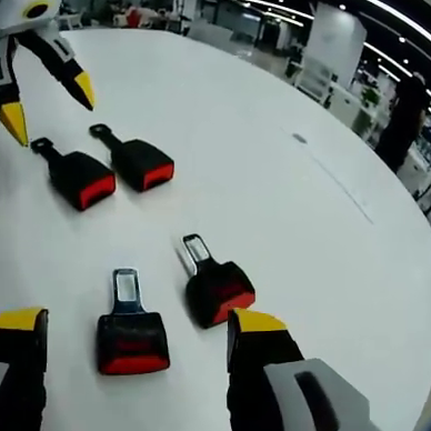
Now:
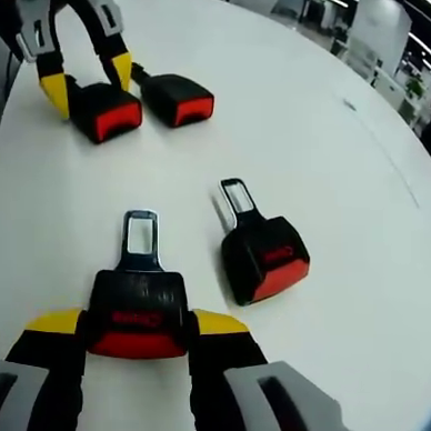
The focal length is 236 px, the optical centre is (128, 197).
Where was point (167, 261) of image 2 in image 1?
[147, 304]
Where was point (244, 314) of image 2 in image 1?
[209, 335]
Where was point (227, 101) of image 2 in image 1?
[185, 158]
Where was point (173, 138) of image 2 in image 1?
[142, 200]
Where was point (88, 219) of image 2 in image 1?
[82, 276]
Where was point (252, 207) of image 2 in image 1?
[208, 256]
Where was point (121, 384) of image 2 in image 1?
[126, 396]
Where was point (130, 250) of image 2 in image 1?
[120, 299]
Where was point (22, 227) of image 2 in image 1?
[29, 286]
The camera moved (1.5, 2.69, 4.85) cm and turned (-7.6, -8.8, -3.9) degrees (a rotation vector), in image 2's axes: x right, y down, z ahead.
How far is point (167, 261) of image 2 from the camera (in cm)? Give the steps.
Same point in image 1: (147, 304)
Lens distortion: too large to triangulate
Estimated depth ≈ 15.0 cm
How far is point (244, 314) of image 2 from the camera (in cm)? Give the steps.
Same point in image 1: (209, 335)
Lens distortion: too large to triangulate
Estimated depth ≈ 12.6 cm
